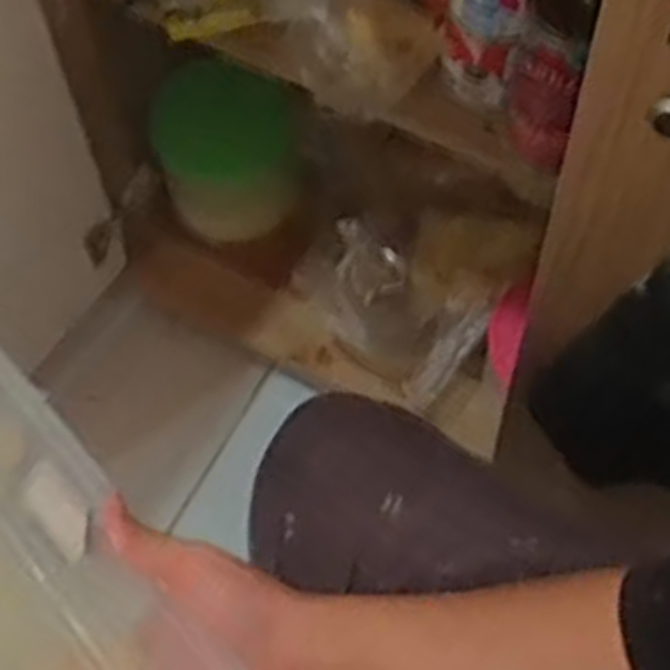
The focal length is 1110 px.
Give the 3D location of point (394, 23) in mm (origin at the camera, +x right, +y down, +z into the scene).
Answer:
(45, -236, 817)

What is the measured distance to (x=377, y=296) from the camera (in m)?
1.09

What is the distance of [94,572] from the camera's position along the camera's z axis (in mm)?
582

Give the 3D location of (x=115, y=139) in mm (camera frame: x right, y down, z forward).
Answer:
(-211, -187, 1046)

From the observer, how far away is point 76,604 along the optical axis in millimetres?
585

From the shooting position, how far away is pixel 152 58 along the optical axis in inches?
40.07

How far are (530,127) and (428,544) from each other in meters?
0.33

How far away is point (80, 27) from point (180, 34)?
0.12 m

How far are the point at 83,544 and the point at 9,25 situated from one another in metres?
0.45

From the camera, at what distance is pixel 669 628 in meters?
0.42

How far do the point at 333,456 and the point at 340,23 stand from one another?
0.34 metres

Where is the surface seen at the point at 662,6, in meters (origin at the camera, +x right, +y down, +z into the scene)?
(0.151, -0.152, 0.495)

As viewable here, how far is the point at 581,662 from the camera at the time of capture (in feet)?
1.46

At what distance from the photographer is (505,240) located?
1069 millimetres

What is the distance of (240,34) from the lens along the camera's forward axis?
0.83 metres

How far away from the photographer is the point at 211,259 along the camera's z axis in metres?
1.18
